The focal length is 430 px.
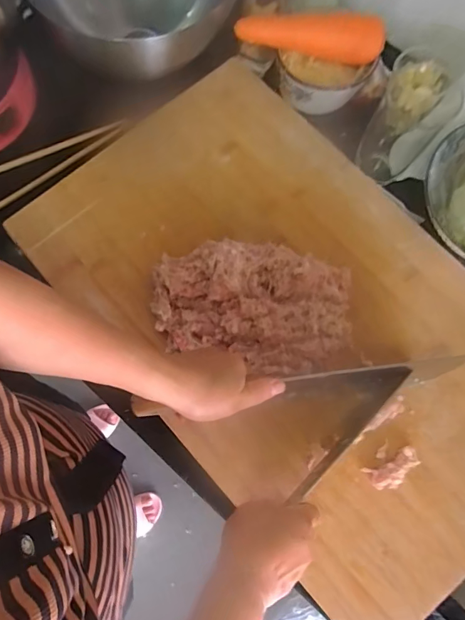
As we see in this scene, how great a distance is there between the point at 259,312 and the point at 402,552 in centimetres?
29.2

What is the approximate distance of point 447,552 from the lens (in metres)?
0.46

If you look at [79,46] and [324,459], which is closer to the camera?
[324,459]

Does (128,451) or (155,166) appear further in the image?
(128,451)

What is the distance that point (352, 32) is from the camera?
1.935ft

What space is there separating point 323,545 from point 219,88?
1.872 feet

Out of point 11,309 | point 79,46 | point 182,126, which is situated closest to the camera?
point 11,309

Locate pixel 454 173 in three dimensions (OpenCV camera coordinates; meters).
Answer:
(0.245, -0.147, 0.584)

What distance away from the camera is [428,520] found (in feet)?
1.54

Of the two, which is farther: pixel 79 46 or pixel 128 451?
pixel 128 451

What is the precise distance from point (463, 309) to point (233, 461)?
32.7 cm

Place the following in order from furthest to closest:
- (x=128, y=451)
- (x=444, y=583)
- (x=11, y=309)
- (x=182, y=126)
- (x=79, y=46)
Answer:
(x=128, y=451)
(x=182, y=126)
(x=79, y=46)
(x=444, y=583)
(x=11, y=309)

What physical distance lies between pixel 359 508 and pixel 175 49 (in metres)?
0.56

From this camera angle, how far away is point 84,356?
0.950 ft

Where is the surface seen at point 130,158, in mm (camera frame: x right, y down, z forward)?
(-140, -185, 573)

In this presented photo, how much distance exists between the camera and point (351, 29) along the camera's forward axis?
0.59 meters

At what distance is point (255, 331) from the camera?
486mm

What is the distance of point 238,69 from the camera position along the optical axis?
25.40 inches

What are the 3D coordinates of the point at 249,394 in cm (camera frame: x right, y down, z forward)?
(0.9, 7.7, 37.2)

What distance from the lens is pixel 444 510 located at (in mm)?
476

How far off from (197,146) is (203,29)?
12.0 cm

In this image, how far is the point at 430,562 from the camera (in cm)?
45.3

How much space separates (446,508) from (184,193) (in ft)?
1.53
